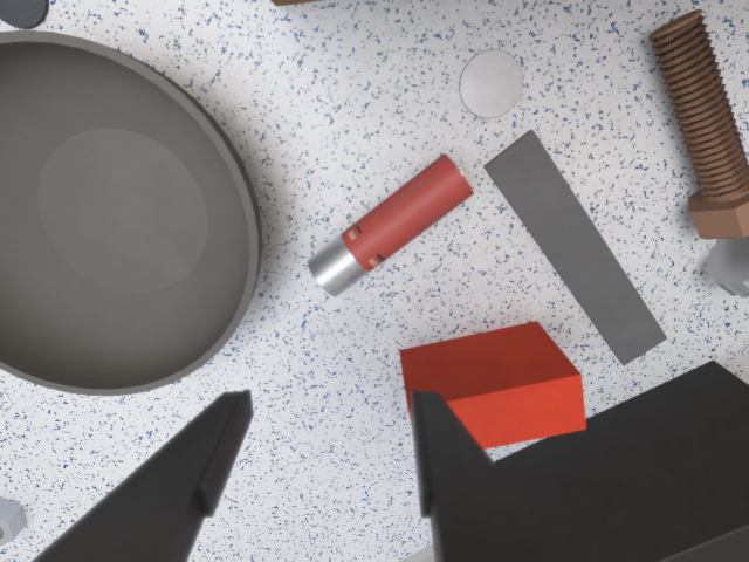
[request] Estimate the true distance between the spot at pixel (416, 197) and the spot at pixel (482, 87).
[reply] 46 mm
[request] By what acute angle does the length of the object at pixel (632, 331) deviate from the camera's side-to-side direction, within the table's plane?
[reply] 51°
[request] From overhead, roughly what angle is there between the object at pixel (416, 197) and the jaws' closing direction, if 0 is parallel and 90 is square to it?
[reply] 37°
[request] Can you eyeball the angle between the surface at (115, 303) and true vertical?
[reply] 61°
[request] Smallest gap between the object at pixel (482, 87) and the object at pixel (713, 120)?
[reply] 41 mm
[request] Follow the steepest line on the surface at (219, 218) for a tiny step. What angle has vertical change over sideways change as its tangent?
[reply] 29°
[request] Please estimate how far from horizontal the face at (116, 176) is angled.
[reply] 0°
